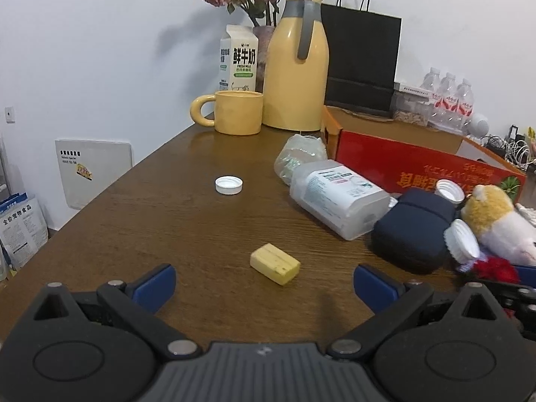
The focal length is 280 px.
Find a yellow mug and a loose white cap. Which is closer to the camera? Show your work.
Yellow mug: pixel (238, 113), depth ≈ 50.6 cm
Loose white cap: pixel (229, 185), depth ≈ 30.8 cm
Comparison: 30.8 < 50.6
Closer: loose white cap
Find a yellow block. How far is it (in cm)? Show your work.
Position in the image: (274, 264)
Edge pixels: (254, 251), (295, 277)
Size in pixels = √((295 - 254)² + (277 - 251)²) = 49 px
Actual size ≈ 3.6 cm
Depth = focal length × actual size / size in pixels = 280 × 3.6 / 49 = 20.6 cm
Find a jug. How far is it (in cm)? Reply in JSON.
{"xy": [297, 70], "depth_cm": 52.8}
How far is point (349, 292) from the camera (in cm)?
18.9
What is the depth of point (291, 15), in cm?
50.0
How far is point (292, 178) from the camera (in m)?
0.281
